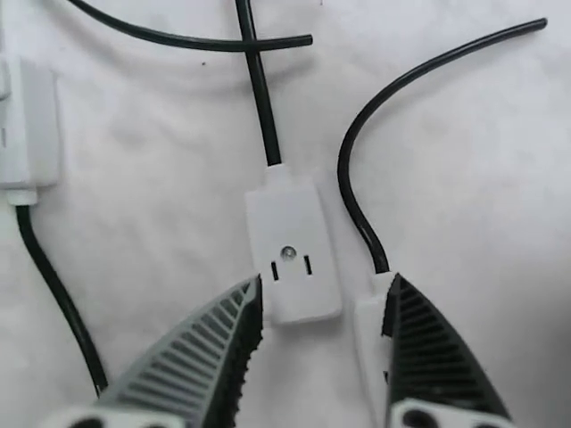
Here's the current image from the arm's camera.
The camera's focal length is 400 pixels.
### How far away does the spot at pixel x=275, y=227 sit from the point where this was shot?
Around 14.8 cm.

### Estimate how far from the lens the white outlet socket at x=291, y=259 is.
Around 14.7 cm.

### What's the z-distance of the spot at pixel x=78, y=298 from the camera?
Around 18.1 cm.

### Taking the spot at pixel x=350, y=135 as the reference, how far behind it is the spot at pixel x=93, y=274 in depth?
Around 2.5 cm.

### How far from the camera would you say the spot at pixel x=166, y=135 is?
Around 16.7 cm.

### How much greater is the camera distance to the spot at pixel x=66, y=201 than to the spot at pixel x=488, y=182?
Around 2.5 cm.

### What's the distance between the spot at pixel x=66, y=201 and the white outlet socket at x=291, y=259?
Around 10.4 cm.

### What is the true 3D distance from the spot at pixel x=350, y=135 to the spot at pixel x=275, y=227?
Around 4.6 cm.

